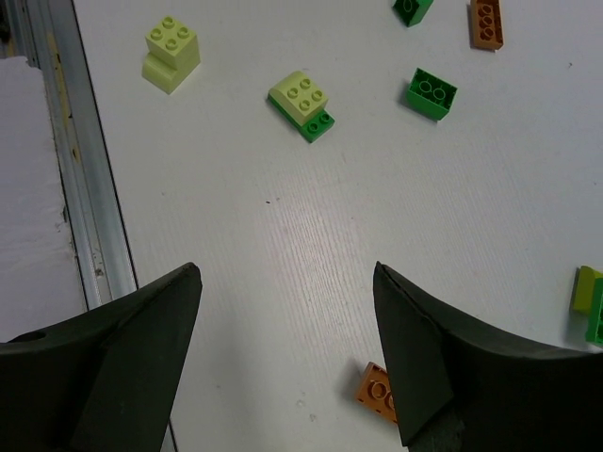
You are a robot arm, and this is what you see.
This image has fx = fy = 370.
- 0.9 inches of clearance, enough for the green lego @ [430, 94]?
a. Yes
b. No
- b
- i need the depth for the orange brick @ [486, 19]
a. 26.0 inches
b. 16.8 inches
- b
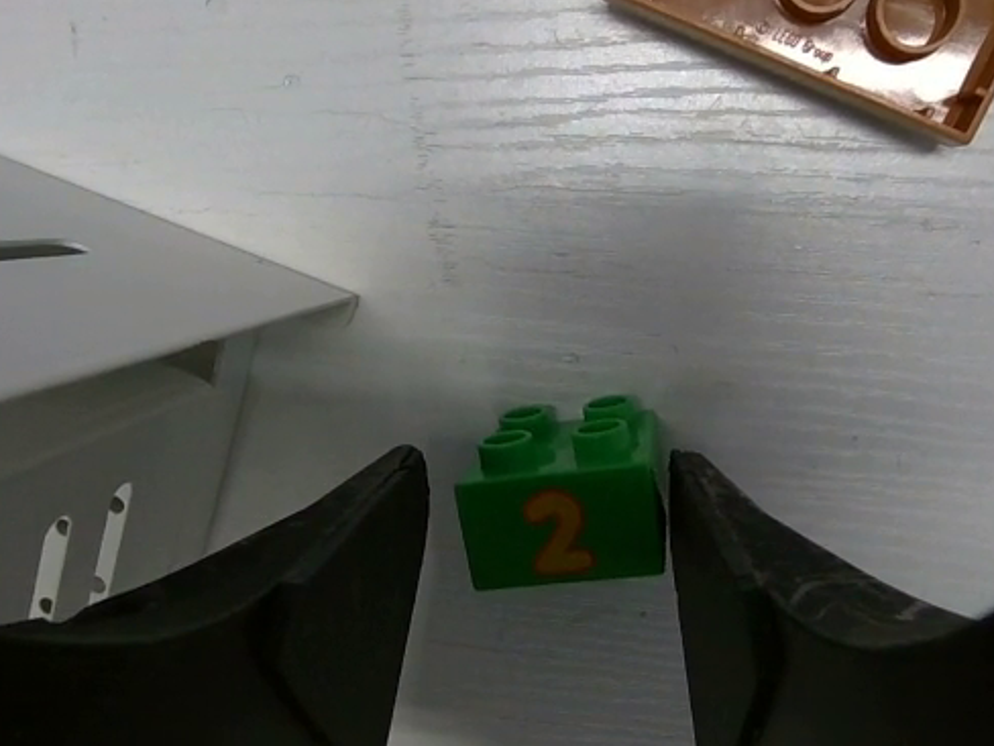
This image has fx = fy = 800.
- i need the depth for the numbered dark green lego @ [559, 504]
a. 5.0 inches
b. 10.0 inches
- a
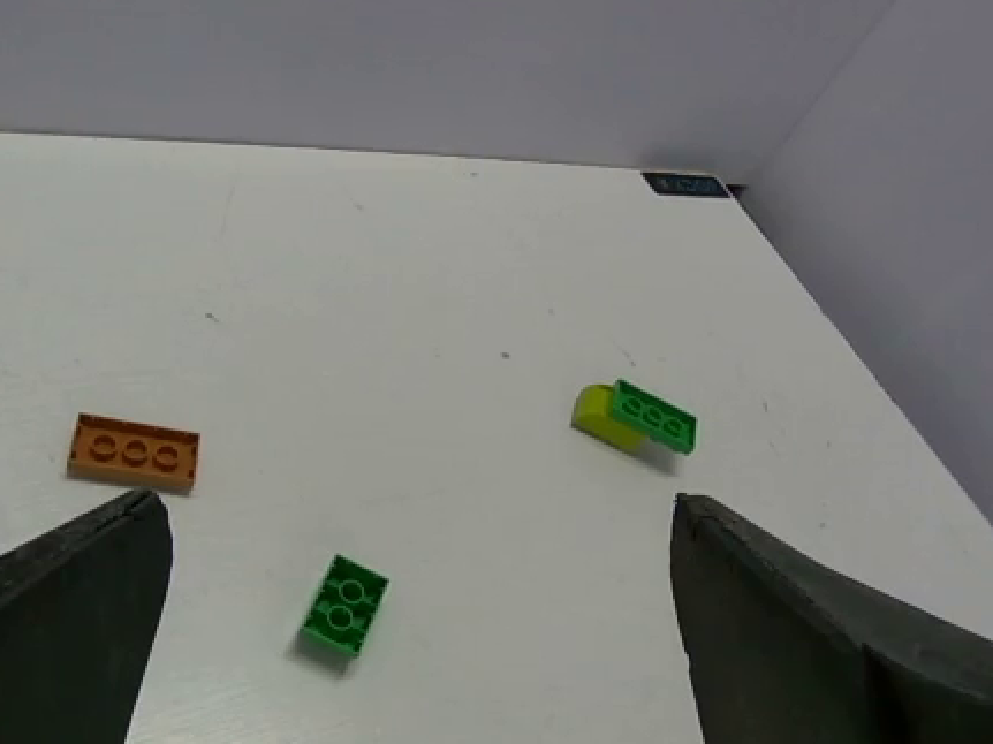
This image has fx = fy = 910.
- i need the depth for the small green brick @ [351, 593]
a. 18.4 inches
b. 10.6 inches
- a
